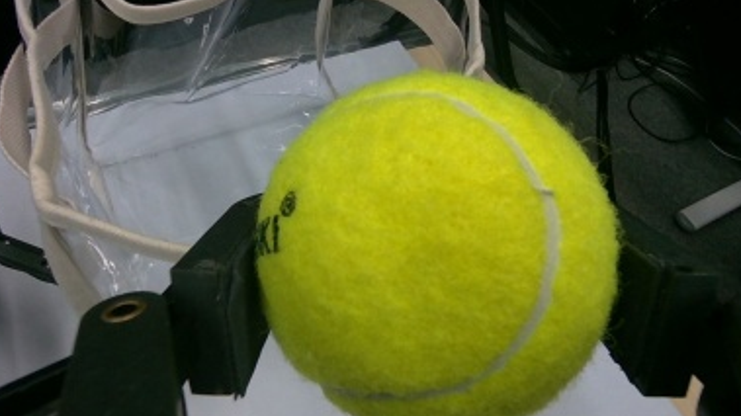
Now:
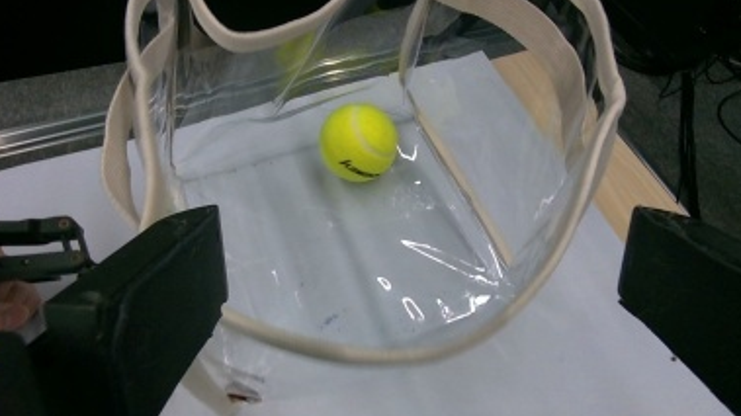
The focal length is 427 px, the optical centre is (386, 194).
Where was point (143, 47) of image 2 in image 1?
[40, 19]
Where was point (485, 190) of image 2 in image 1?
hidden
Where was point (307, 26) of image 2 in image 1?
[211, 1]
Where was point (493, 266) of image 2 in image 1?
hidden
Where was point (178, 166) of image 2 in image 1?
[95, 150]
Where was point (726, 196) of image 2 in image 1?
[637, 180]
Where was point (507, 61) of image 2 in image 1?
[423, 51]
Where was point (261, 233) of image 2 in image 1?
[183, 213]
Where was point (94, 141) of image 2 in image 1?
hidden
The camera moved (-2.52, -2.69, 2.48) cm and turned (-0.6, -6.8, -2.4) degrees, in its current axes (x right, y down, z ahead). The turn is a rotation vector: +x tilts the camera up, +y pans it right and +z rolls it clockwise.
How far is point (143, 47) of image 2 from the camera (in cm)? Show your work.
Match in image 1: (40, 19)
Lens distortion: small
Without the rotation = (40, 19) rotated by (0.6, 6.8, 2.4) degrees = (123, 16)
Disparity in y = 16 - 47 = -31 px
Pixels from centre = 16 - 194 = -178 px
Depth = (focal length * move down - pixels from centre * move ahead) / disparity = (427 * (-2.69) - (-178) * 2.48) / (-31) = (-1148.63 - (-441.44)) / (-31) = -707.19 / (-31) = 22.8 cm
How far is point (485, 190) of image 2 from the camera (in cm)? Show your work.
Match in image 1: hidden, so can't triangulate
Depth by eye: about 39.9 cm
